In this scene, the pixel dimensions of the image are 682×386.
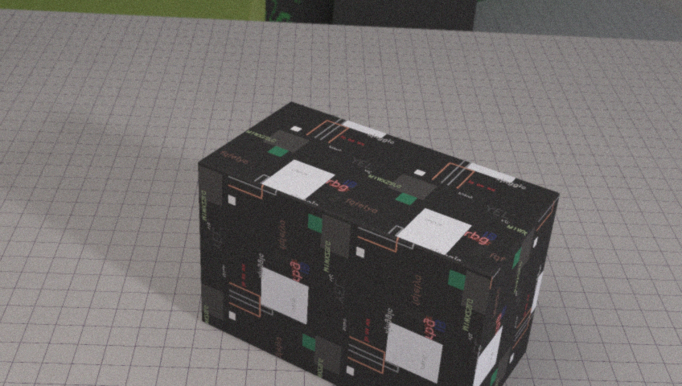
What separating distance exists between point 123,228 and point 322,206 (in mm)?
159

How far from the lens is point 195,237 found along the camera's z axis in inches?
18.62

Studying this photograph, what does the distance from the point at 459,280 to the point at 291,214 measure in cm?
7.0

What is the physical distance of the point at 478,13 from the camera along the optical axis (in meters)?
3.221

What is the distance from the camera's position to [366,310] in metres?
0.362

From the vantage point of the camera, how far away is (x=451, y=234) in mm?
343

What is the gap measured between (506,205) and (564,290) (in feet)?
0.365

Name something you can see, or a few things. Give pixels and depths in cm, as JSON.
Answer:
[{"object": "box", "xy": [369, 253], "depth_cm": 34.9}]

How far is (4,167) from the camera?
20.35 inches

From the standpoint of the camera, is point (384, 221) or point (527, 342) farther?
point (527, 342)

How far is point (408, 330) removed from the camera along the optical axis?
0.355 metres

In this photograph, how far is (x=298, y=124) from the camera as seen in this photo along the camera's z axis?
0.405 meters

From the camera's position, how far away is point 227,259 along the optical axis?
1.286ft

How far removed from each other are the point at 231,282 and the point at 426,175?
0.093 m

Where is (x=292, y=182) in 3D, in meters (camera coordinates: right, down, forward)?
(-0.018, -0.004, 0.365)

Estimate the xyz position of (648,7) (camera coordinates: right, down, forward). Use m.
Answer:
(1.074, -0.647, 3.358)

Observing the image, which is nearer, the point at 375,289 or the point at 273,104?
the point at 375,289

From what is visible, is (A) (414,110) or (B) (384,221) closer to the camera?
(B) (384,221)
